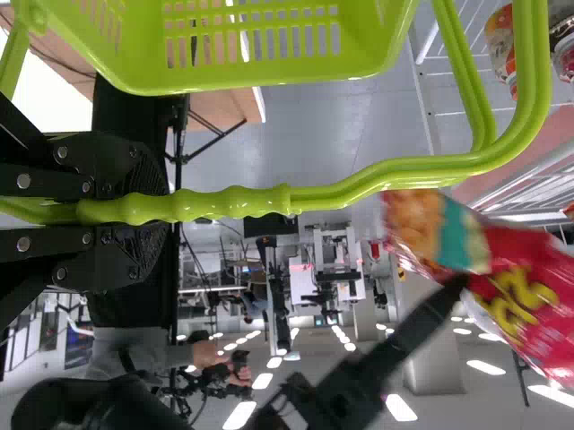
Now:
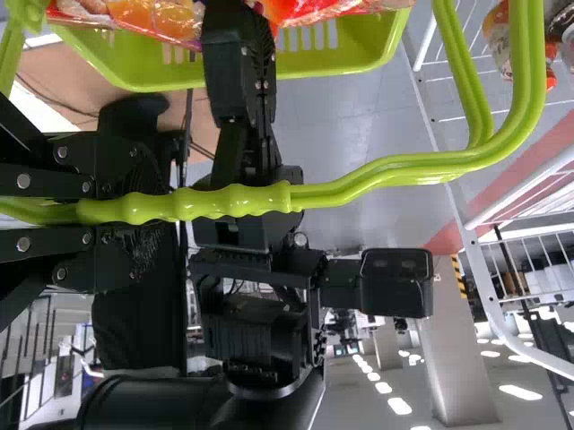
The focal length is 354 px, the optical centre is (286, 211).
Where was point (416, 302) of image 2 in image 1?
moved
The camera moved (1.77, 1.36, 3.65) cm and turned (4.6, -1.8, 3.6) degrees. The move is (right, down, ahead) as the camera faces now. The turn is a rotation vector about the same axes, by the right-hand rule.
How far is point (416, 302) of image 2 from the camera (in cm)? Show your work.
In image 1: it moved, so can't triangulate
Estimated depth ≈ 23.8 cm
